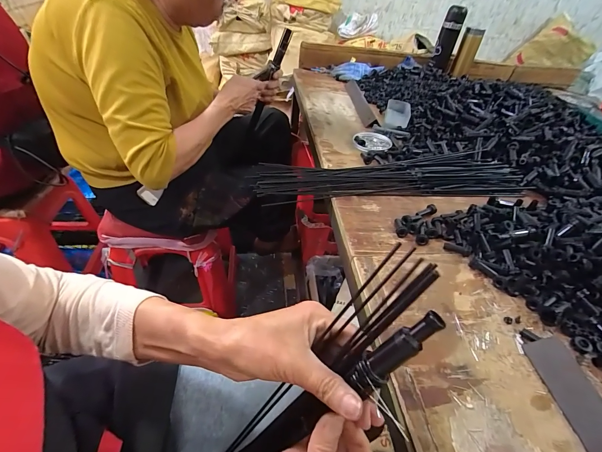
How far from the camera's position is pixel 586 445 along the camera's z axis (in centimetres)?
29.4

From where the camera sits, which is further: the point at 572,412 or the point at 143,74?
the point at 143,74

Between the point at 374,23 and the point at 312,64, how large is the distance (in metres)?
1.21

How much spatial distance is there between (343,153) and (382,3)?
2.01 meters

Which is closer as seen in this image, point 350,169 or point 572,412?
point 572,412

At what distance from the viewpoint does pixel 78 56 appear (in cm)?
54.1

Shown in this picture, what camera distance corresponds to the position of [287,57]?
2.01m

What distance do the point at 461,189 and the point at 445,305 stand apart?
0.956 ft

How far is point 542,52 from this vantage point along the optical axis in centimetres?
214.7

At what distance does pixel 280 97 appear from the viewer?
45.59 inches

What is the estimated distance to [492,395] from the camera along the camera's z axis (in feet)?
1.06

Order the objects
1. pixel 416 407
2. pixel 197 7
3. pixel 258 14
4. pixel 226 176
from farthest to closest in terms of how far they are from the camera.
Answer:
pixel 258 14, pixel 226 176, pixel 197 7, pixel 416 407

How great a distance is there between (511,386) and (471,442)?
0.274 ft

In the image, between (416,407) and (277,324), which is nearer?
(277,324)

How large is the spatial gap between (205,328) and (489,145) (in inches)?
28.16

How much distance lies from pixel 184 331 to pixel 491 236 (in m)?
0.46

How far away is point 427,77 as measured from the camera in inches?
37.19

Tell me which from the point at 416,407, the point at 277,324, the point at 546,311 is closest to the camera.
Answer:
the point at 277,324

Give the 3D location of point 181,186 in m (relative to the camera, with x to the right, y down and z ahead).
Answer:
(-0.293, -0.097, 0.750)

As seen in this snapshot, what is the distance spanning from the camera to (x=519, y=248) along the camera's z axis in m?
0.46

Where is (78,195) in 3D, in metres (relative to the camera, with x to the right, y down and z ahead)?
(-0.774, -0.107, 1.059)

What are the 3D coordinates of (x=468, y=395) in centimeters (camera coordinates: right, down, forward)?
(17.5, 17.8, 32.0)

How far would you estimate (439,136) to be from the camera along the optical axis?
0.73 meters
